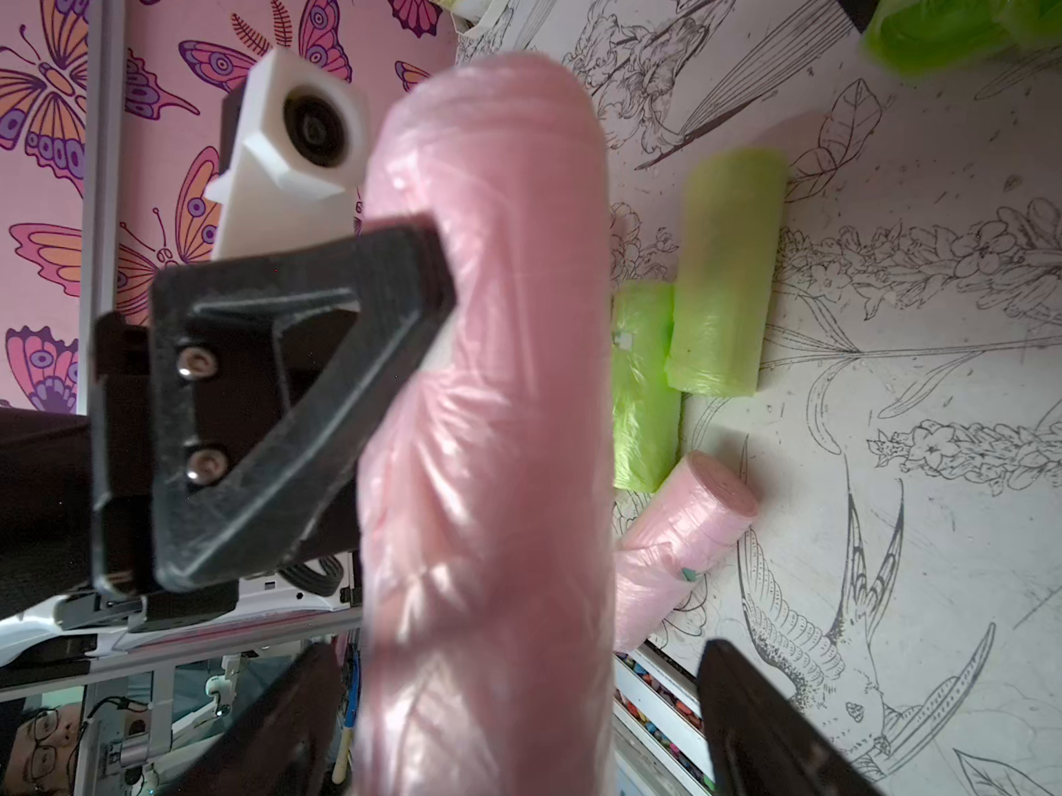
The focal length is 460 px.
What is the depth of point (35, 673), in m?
0.331
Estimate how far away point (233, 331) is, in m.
0.105
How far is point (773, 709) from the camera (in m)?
0.074
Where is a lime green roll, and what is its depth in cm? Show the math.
Location: (736, 184)
Edges: (679, 263), (772, 277)
Size in pixels = √((772 - 679)² + (277 - 263)²) = 94 px
Real size ≈ 5.2 cm
Depth = focal length × real size / size in pixels = 460 × 5.2 / 94 = 25.4 cm
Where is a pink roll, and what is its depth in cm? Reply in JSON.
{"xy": [700, 514], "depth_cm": 26.7}
